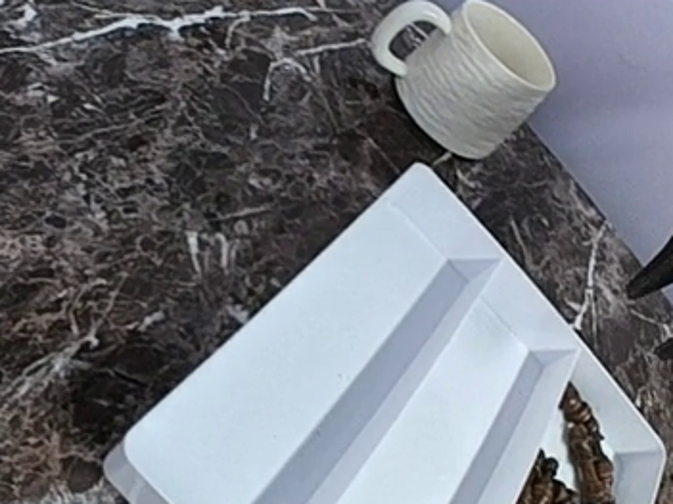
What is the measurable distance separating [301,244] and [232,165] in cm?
6.0

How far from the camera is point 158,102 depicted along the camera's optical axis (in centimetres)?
36.6

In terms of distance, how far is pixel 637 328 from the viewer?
1.739 feet

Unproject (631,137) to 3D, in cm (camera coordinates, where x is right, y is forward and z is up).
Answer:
(30.0, 61.7, 11.7)

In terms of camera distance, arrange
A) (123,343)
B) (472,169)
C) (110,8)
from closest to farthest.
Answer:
(123,343)
(110,8)
(472,169)

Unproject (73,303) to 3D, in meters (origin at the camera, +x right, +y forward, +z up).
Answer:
(-0.117, 0.277, -0.023)

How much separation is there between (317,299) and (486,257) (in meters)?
0.12

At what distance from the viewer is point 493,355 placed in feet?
1.33

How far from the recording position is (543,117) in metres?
0.66

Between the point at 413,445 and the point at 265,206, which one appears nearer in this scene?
the point at 413,445

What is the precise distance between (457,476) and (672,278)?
0.17 metres

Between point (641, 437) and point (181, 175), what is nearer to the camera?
point (181, 175)

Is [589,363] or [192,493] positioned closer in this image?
[192,493]

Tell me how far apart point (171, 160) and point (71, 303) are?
10.7 cm

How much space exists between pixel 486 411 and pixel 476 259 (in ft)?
0.31

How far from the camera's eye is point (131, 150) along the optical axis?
0.34 metres

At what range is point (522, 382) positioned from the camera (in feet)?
1.34

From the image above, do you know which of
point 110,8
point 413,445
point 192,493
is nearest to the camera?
point 192,493

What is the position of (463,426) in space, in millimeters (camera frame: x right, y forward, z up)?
(73, 361, -98)

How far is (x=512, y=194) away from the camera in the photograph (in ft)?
1.70

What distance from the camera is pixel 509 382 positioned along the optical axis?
0.40 metres

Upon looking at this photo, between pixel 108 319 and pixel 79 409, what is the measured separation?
0.05 meters

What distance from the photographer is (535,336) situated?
421mm
